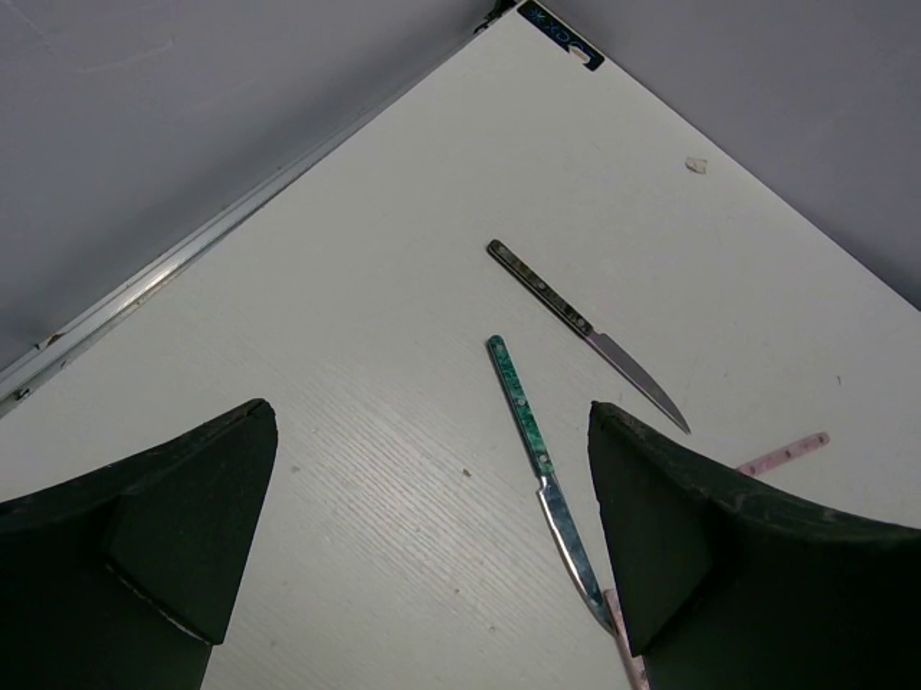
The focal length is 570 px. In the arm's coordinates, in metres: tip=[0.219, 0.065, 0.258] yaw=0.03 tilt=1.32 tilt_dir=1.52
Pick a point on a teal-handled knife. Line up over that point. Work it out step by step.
Teal-handled knife: pixel (554, 506)
Spot straight below the gripper: (318, 526)
Gap right in the image ≈ 0.170 m
Gap up in the image ≈ 0.020 m
Image right, in the arm's axes = (cos(yaw), sin(yaw)) = (cos(0.03), sin(0.03)) = (1.000, 0.030)
Image up, in the arm's axes = (-sin(yaw), cos(yaw)) = (-0.030, 1.000)
Move = gap right * image right + gap up * image up = 0.170 * (1.000, 0.030) + 0.020 * (-0.030, 1.000) = (0.169, 0.025) m
Target = tip + move = (0.219, 0.065) + (0.169, 0.025) = (0.388, 0.090) m
Length of the move = sqrt(0.169^2 + 0.025^2) = 0.171 m
Lined up before the move (within 0.02 m)? 0.171 >= 0.02, so no
